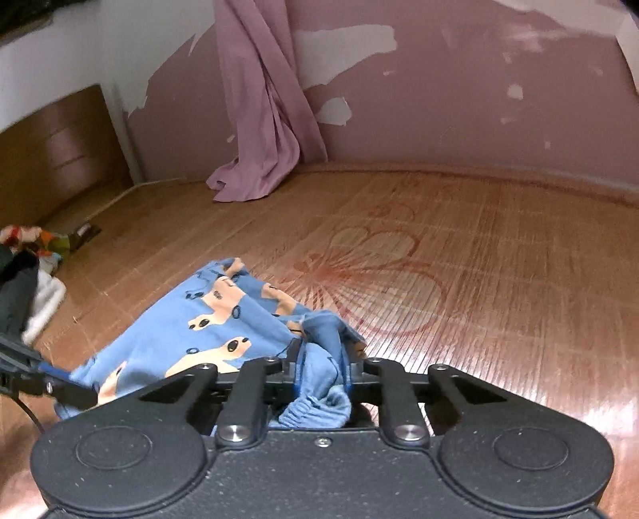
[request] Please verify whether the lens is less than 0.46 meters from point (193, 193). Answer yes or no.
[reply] No
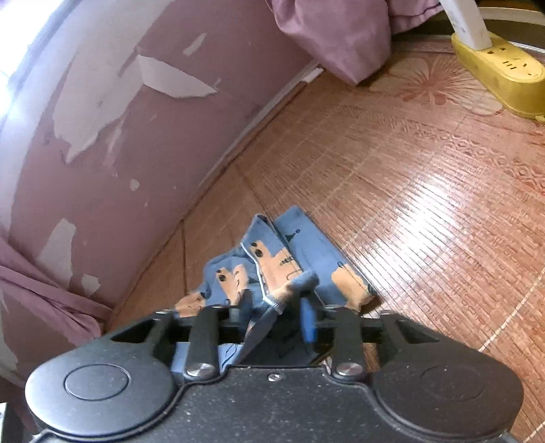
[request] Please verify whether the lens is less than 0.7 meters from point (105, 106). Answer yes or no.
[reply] Yes
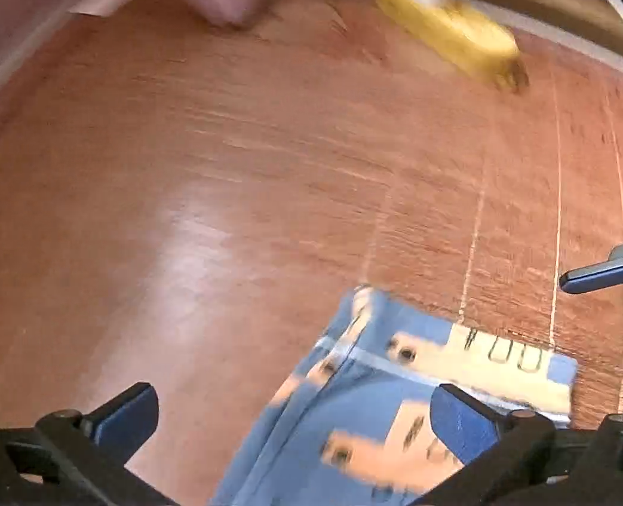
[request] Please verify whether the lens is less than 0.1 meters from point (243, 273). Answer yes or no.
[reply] No
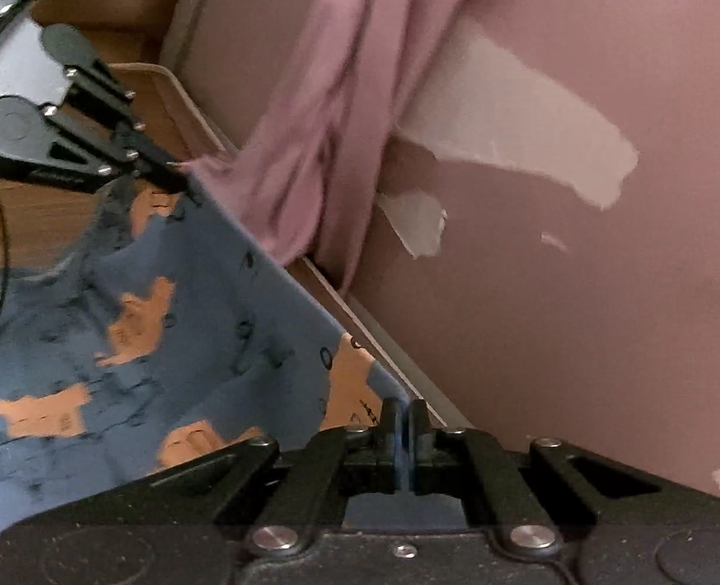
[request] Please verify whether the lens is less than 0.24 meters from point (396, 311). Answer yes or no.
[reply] No
